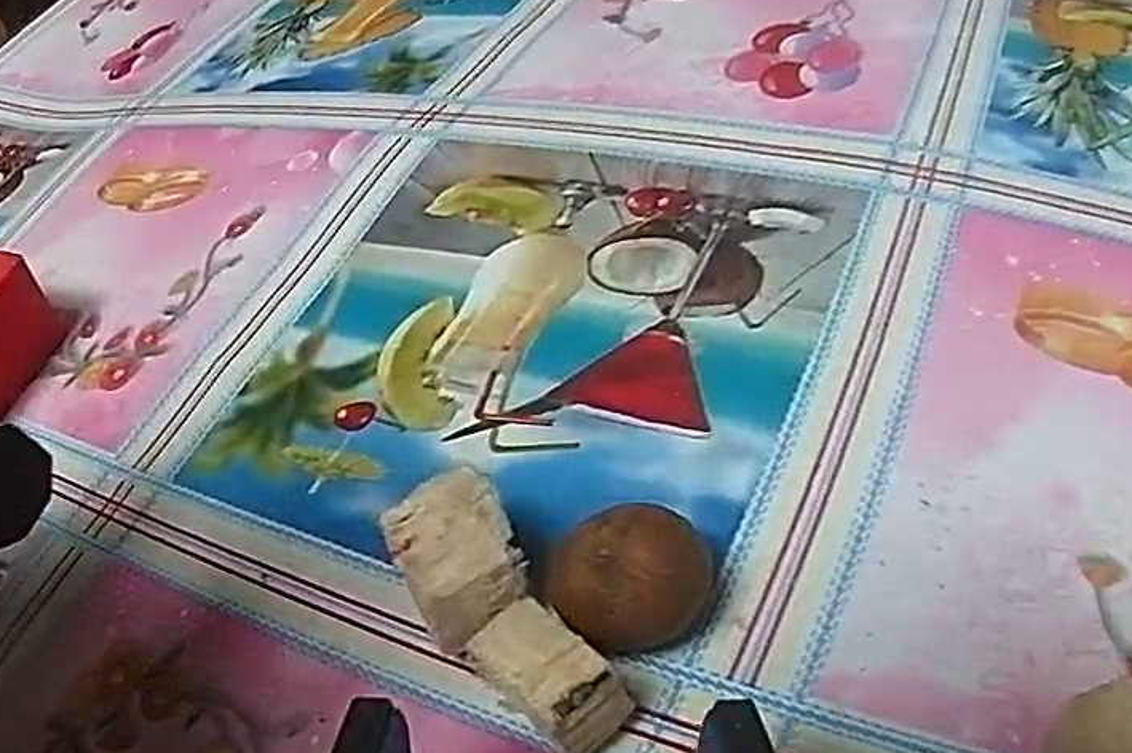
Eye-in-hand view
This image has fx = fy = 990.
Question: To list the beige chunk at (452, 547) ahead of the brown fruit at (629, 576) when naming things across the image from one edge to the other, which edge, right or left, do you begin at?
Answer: Left.

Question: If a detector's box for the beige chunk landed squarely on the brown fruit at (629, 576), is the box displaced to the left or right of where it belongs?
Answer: Right.

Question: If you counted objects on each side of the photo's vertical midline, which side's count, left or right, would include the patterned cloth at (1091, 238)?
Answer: Right.

